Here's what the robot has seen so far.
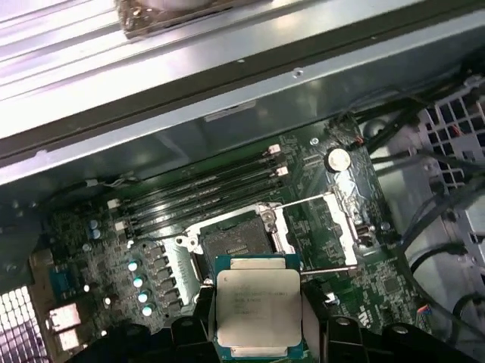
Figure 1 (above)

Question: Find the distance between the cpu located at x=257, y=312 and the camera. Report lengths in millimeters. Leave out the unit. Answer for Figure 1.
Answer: 150

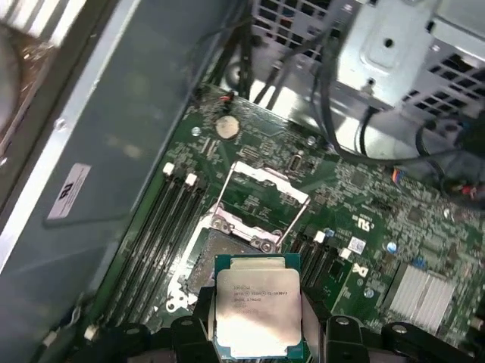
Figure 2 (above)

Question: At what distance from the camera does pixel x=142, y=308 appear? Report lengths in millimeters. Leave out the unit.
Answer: 255

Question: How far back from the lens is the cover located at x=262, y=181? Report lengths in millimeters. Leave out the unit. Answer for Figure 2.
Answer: 262

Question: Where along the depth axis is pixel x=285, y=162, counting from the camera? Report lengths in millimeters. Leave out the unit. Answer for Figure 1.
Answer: 275

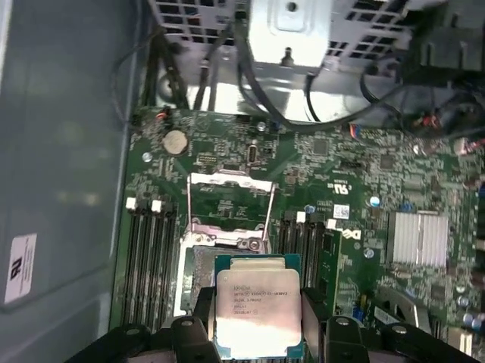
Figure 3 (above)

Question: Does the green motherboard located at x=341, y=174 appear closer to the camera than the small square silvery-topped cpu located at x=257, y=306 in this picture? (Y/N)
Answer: N

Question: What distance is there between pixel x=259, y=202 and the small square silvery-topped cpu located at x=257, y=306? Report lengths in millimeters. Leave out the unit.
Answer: 111

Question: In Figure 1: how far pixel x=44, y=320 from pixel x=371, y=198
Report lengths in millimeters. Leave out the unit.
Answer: 295

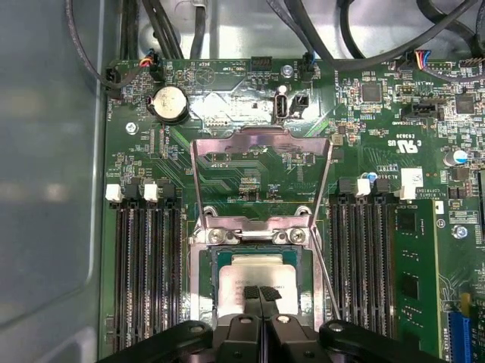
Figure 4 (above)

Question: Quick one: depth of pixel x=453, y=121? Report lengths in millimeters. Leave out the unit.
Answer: 183

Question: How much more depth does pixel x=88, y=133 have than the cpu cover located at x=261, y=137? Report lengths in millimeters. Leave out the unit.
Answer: 43

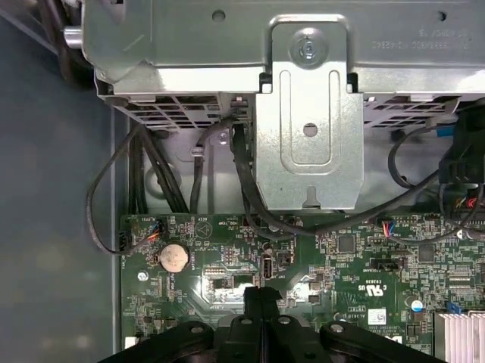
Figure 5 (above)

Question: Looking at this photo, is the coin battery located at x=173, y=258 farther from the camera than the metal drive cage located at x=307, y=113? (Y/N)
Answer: Y

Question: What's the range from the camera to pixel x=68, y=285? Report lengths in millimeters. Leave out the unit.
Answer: 157

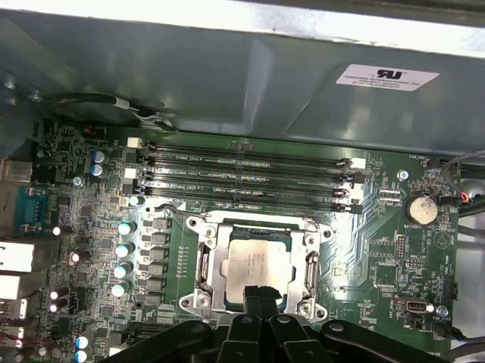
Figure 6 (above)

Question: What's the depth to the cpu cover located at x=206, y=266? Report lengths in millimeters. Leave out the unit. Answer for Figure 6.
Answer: 202

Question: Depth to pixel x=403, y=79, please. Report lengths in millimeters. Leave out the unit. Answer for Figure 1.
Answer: 234

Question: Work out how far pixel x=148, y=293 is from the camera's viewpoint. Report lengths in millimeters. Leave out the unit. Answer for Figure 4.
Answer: 171

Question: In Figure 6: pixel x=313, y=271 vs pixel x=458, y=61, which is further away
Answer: pixel x=313, y=271

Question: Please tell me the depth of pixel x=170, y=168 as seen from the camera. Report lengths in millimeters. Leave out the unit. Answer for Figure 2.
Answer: 244

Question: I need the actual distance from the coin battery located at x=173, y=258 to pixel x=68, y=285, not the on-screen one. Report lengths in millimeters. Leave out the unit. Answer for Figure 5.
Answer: 68

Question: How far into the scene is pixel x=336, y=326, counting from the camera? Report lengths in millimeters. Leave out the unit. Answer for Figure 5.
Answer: 107

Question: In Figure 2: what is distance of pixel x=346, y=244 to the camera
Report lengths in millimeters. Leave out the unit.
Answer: 260

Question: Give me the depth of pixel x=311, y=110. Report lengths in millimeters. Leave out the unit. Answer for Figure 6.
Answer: 149

